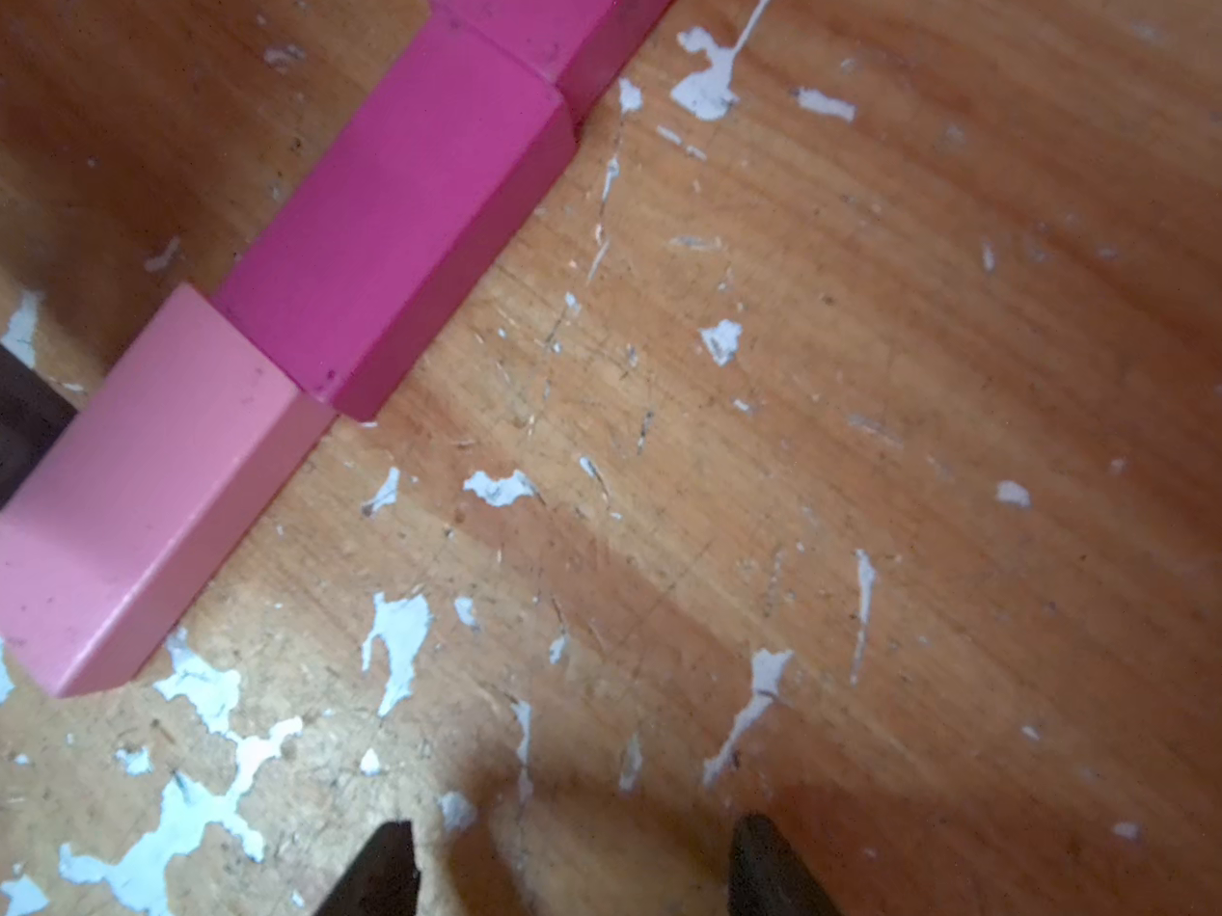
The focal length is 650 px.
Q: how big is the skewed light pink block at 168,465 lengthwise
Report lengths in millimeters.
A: 62
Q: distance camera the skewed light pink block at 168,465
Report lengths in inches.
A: 4.3
